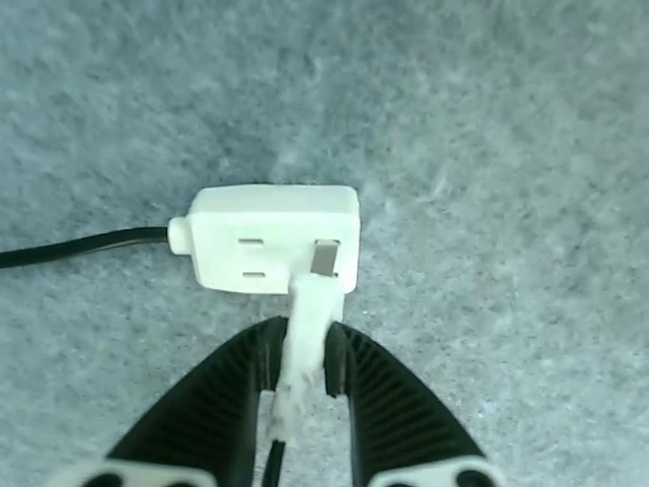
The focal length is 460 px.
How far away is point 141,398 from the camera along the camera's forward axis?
0.585 feet

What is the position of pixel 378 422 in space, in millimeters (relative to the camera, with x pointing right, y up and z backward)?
(9, -35, -91)

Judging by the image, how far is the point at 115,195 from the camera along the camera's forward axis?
0.459 ft

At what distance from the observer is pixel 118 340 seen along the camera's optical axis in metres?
0.16

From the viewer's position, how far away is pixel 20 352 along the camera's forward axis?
171 millimetres

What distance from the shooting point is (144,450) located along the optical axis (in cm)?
7.9

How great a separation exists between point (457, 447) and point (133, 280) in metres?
0.11

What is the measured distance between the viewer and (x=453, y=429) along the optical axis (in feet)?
0.29

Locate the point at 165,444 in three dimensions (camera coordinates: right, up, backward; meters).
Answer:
(-0.030, -0.036, -0.081)

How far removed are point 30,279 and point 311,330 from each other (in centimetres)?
10.3

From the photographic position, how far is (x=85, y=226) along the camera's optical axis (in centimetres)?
14.6

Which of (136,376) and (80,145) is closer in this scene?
(80,145)

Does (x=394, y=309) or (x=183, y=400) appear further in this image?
(x=394, y=309)

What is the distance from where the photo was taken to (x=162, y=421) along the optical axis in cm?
8.7

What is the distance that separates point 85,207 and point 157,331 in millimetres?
48

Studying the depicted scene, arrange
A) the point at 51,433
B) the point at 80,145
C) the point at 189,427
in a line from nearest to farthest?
the point at 189,427 → the point at 80,145 → the point at 51,433

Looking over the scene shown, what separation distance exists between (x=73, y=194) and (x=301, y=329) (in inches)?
3.34
